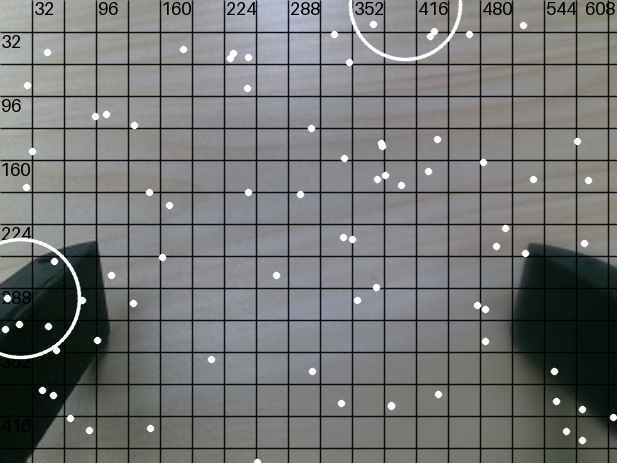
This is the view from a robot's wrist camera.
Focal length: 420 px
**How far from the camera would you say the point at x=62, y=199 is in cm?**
That's 10.4 centimetres.

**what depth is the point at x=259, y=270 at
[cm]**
Maybe 10.1 centimetres.

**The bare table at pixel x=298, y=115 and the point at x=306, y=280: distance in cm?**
~5.2 centimetres

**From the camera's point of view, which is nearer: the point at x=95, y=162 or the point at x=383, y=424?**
That's the point at x=383, y=424.

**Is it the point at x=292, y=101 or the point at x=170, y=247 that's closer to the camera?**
I'd say the point at x=170, y=247.

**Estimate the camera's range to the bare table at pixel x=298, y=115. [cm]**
Maybe 12.4 centimetres.

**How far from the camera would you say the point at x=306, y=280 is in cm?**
Estimated at 10.1 centimetres.

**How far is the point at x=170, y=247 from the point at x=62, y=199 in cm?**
My estimate is 3.3 centimetres.

